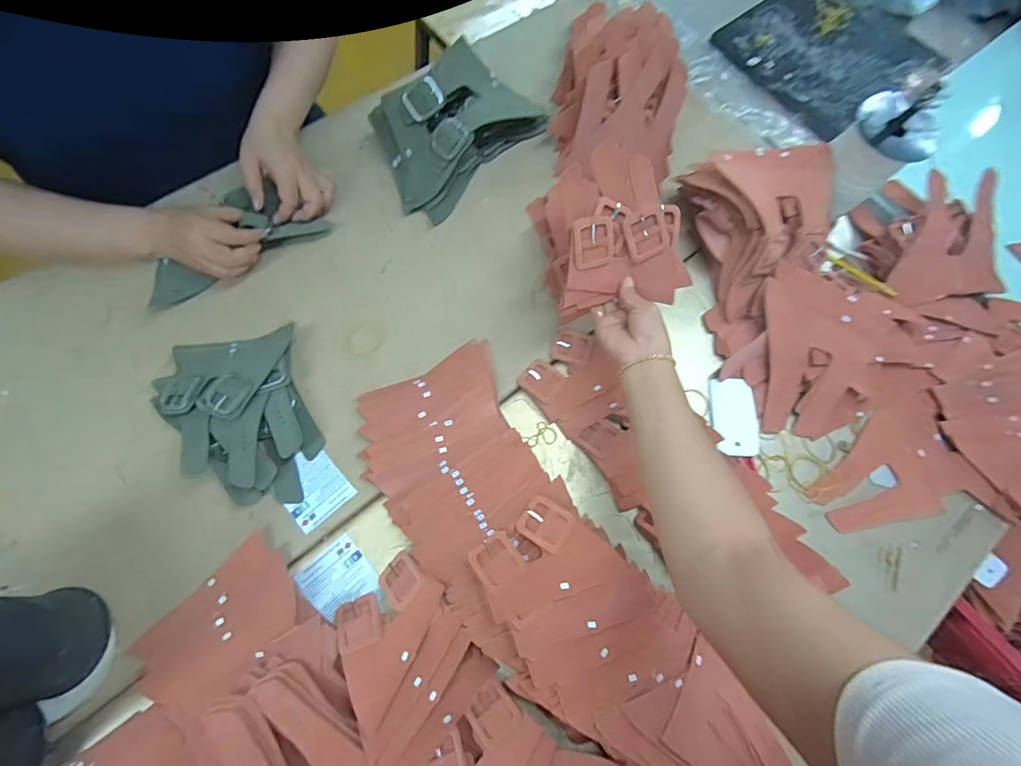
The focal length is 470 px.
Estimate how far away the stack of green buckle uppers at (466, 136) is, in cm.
67.6
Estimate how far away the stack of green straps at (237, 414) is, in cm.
55.3
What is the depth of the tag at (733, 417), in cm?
60.9
